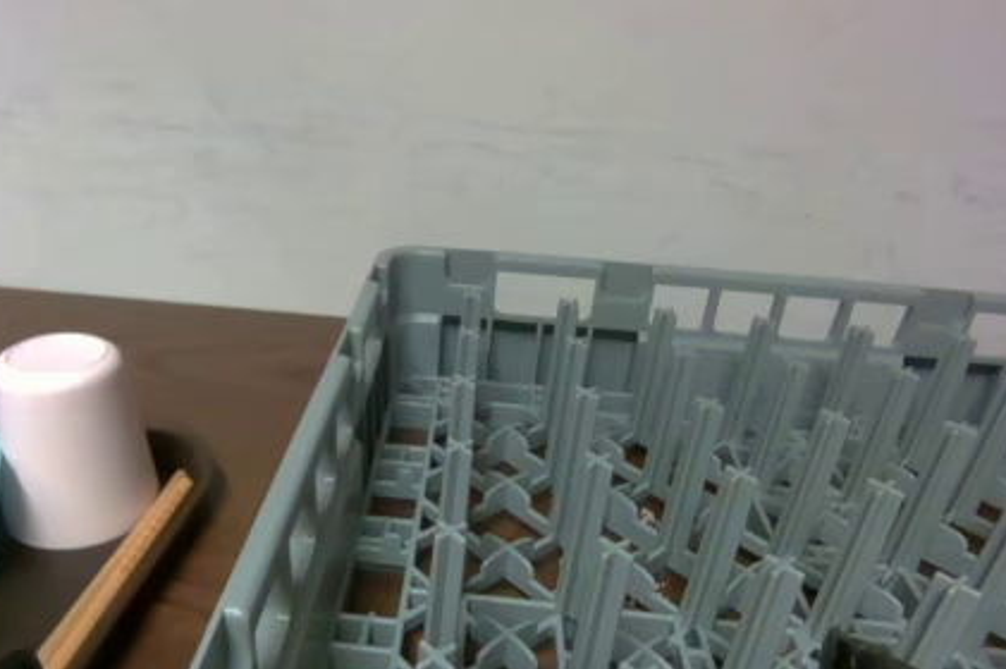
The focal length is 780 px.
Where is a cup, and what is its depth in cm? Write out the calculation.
Location: (70, 440)
Opposite edges: (40, 335), (93, 546)
Size in pixels = √((93 − 40)² + (546 − 335)²) = 218 px
Actual size ≈ 10.0 cm
Distance from the camera = focal length × actual size ÷ size in pixels = 780 × 10.0 ÷ 218 = 35.8 cm
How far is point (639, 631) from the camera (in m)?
0.319
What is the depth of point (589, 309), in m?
0.489
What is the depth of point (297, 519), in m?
0.252
